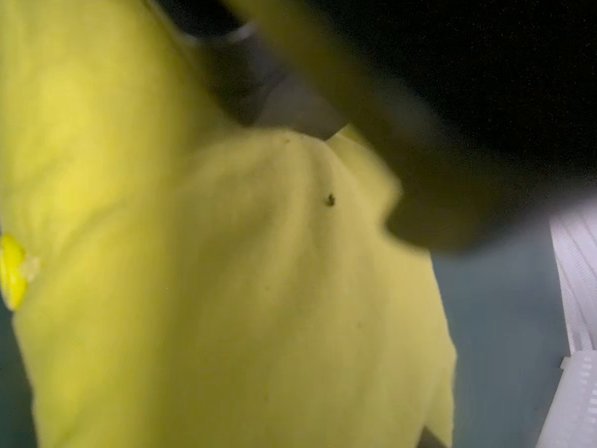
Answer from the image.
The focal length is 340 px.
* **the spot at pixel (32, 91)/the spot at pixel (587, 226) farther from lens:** spot at pixel (587, 226)
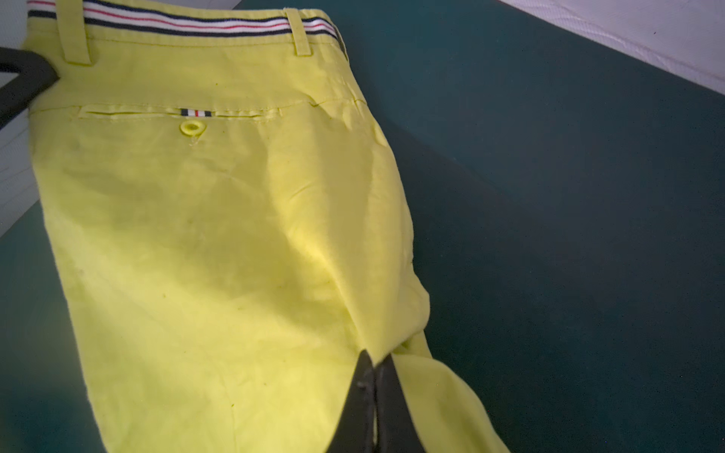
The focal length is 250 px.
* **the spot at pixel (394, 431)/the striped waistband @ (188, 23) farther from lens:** striped waistband @ (188, 23)
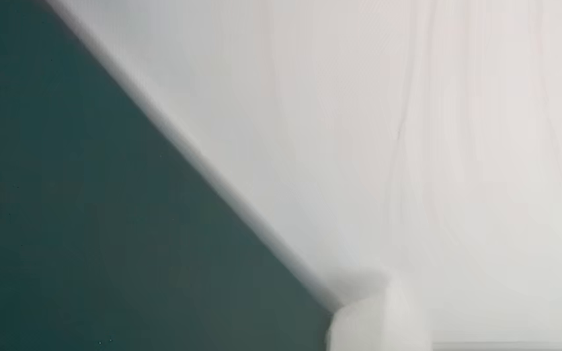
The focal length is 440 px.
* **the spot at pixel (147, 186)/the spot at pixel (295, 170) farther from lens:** spot at pixel (295, 170)
